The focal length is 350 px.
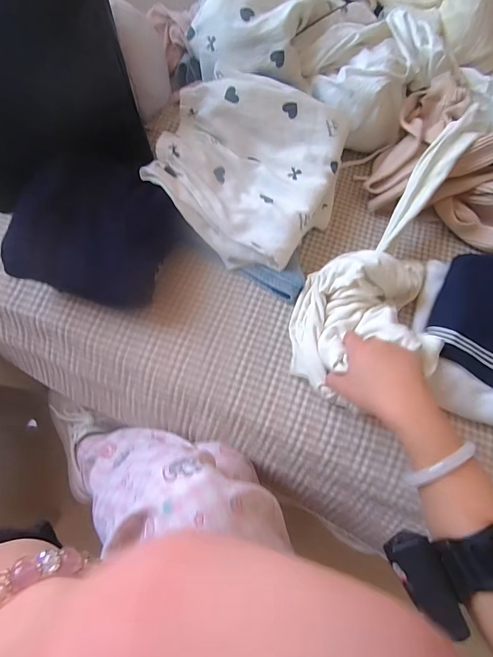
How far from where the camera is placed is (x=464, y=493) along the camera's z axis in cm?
28.3

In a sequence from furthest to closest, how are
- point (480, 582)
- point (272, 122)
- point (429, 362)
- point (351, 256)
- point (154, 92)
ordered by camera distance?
1. point (154, 92)
2. point (272, 122)
3. point (351, 256)
4. point (429, 362)
5. point (480, 582)

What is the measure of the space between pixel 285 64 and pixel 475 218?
0.364m

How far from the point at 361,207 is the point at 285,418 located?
1.216 ft

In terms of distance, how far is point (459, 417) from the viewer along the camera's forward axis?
43.9 centimetres

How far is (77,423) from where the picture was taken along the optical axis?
0.622m

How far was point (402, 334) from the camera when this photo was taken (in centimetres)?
40.0

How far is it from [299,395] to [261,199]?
0.896 ft

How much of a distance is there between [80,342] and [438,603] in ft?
1.533

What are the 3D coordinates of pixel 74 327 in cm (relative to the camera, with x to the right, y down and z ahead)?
(-23.3, -0.1, 47.1)

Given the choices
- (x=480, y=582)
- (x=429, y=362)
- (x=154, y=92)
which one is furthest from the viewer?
(x=154, y=92)

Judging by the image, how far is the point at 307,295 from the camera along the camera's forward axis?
1.564 ft

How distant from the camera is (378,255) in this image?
1.464 feet

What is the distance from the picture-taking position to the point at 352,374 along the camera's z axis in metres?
0.369

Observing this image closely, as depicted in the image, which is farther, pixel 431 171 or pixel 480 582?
pixel 431 171

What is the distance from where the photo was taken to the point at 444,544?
28.2 centimetres

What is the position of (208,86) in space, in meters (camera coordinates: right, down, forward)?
(-0.055, -0.349, 0.501)

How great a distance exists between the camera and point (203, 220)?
483 mm

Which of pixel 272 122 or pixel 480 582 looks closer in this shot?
pixel 480 582

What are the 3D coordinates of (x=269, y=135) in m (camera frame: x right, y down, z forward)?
(0.033, -0.285, 0.514)

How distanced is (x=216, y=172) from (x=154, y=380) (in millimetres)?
308

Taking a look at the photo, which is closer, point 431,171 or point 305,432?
point 305,432

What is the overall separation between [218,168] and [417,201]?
11.23 inches
